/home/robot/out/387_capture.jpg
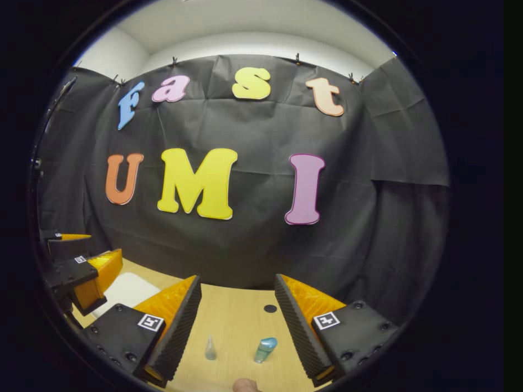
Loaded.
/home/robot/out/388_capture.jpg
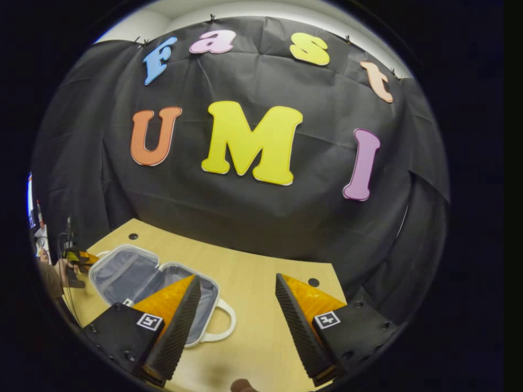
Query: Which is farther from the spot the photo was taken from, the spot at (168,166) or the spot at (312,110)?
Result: the spot at (168,166)
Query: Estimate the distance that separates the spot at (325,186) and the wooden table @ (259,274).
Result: ~448 millimetres
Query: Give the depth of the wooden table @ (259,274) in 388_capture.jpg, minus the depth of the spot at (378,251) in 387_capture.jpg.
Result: -101 millimetres
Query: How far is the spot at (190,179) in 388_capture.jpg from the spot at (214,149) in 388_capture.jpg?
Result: ~175 millimetres
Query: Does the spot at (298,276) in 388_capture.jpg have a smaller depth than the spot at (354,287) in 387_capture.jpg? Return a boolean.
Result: true
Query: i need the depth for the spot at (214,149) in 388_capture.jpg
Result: ~673 millimetres
